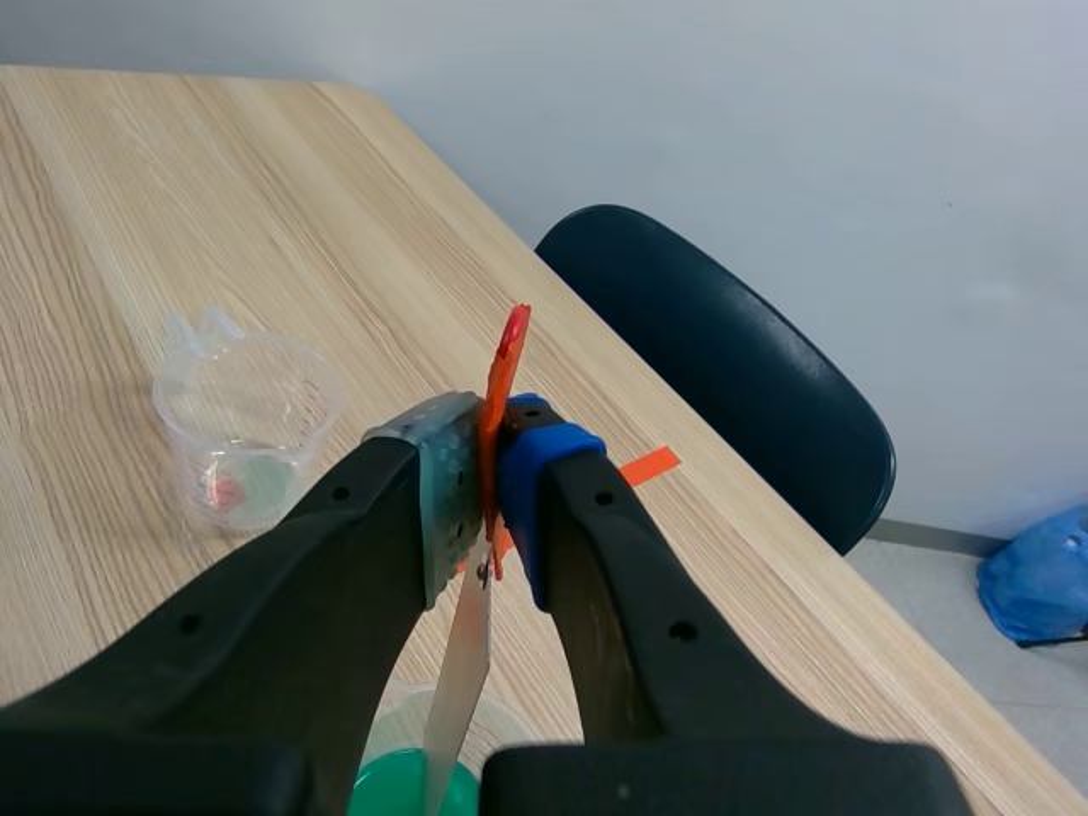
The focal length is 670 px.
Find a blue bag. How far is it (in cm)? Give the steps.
Position in the image: (1032, 585)
Opposite edges: (1032, 527), (1032, 640)
Apparent size = 640 - 527 = 113 px
Actual size: about 28.0 cm
Depth = focal length * actual size / apparent size = 670 * 28.0 / 113 = 166.0 cm
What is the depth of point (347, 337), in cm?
53.3
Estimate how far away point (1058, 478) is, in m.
1.57
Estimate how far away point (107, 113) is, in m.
0.63
